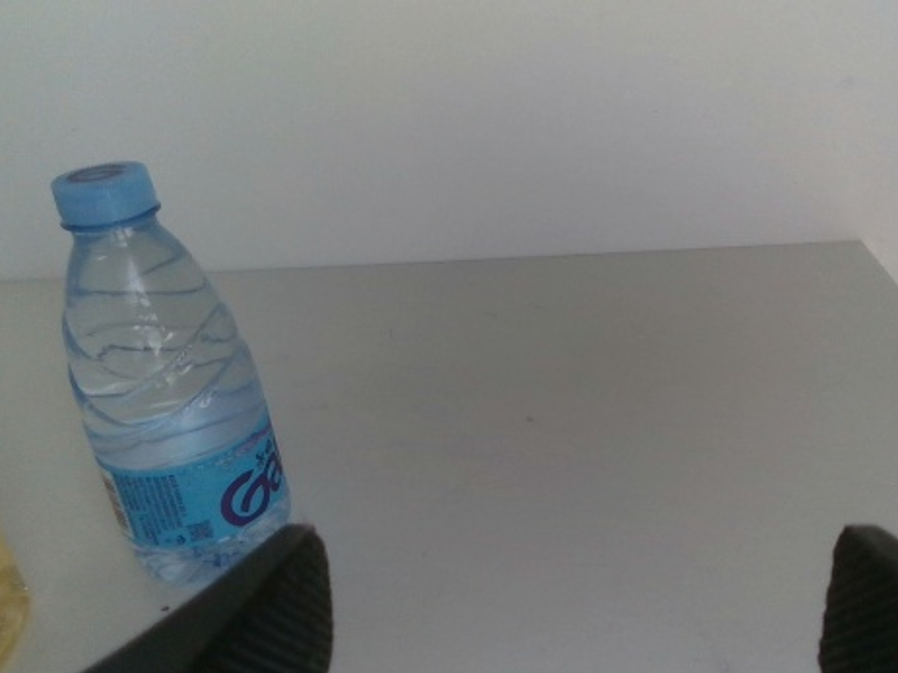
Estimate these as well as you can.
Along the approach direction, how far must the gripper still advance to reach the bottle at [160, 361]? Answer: 7.2 in
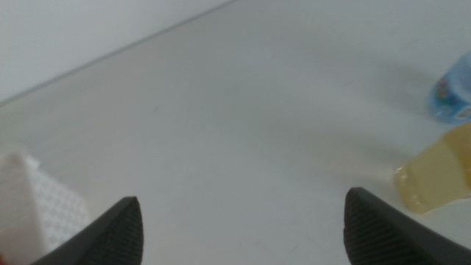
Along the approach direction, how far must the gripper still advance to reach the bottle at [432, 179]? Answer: 8.8 in
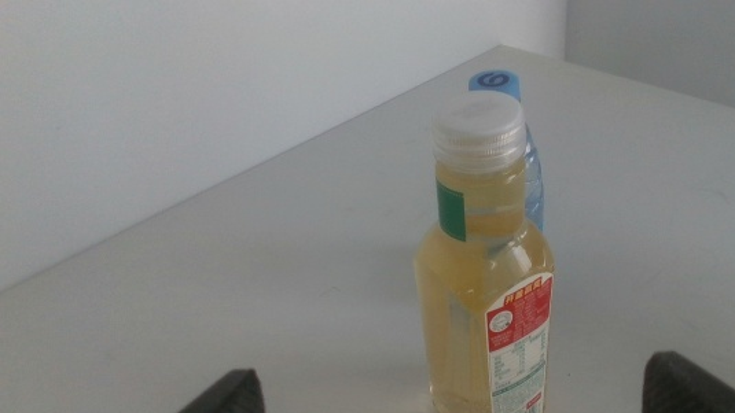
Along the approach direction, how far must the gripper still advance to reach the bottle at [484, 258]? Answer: 6.1 in
